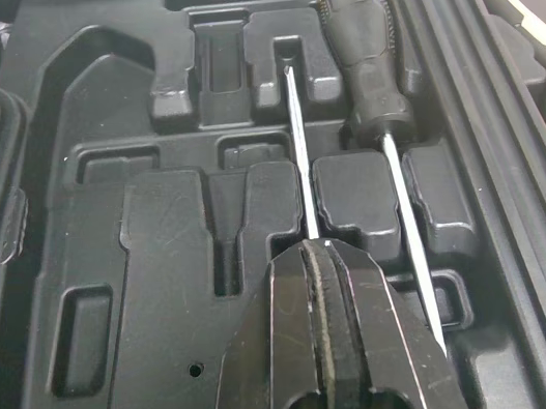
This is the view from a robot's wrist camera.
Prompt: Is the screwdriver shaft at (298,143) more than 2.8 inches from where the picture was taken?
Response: Yes

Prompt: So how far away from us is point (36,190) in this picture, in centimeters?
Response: 13.0 centimeters

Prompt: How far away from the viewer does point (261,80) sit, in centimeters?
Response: 14.5 centimeters

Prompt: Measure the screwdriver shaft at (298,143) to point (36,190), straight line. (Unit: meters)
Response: 0.084 meters

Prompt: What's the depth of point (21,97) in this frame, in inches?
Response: 5.7 inches

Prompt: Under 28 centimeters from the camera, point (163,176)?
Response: Yes

